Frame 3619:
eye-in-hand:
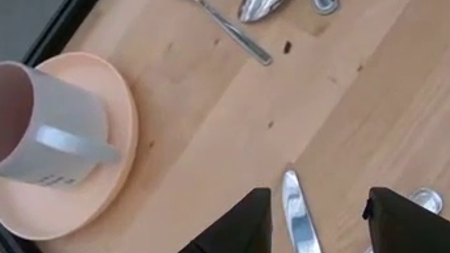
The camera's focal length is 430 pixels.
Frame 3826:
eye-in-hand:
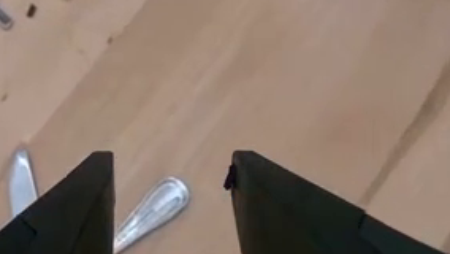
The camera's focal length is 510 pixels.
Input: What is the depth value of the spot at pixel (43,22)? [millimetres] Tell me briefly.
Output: It's 355 millimetres away.
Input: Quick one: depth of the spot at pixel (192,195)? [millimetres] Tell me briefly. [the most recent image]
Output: That's 323 millimetres.
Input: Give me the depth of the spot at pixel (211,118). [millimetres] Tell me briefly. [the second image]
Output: That's 337 millimetres.
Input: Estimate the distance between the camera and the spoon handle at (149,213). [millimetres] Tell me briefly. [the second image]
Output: About 316 millimetres.
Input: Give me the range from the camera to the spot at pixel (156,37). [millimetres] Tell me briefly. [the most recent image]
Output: The spot at pixel (156,37) sits about 353 millimetres away.
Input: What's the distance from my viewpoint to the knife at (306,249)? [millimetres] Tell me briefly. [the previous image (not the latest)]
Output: About 307 millimetres from the camera.
